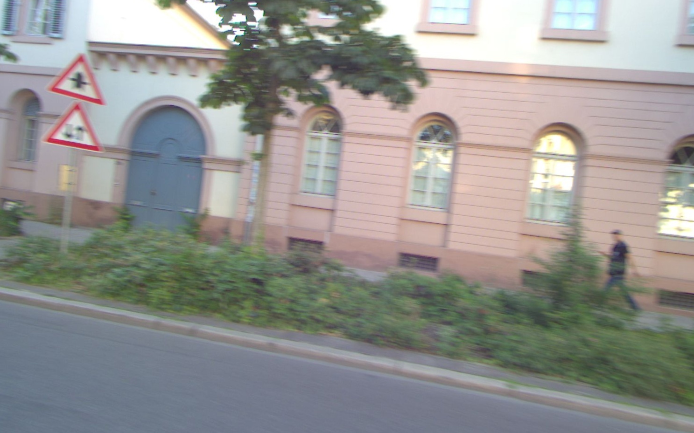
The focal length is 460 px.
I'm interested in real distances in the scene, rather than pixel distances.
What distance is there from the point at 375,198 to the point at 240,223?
3.85 m

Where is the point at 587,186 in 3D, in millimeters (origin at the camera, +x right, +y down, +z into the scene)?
(5850, -700, 11034)

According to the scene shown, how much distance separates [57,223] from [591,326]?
1453cm

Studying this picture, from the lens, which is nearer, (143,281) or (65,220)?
(143,281)

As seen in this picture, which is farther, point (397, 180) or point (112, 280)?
point (397, 180)

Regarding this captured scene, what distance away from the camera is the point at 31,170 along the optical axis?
49.1ft

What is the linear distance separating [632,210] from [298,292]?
8765 millimetres

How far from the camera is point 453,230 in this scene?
11.7 meters

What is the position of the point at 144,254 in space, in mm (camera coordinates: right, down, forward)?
(-3299, 604, 7630)

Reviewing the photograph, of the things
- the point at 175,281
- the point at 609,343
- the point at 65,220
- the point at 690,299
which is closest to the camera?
the point at 609,343

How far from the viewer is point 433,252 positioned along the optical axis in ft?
38.5

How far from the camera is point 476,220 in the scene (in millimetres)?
11588

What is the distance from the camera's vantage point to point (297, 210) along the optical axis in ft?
42.5

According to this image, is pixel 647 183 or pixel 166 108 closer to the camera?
pixel 647 183

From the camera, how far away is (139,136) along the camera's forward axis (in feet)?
47.9

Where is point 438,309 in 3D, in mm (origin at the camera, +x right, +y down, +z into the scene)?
(1451, 1405, 7182)

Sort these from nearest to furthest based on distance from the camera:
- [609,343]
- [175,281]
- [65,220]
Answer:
[609,343] < [175,281] < [65,220]

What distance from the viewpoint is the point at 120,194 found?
14455mm

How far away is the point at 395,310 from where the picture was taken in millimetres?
7191

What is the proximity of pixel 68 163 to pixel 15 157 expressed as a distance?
2.32 m

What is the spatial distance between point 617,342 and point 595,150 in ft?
22.5

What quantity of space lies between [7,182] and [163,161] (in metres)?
5.28

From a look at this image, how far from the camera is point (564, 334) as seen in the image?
19.7ft
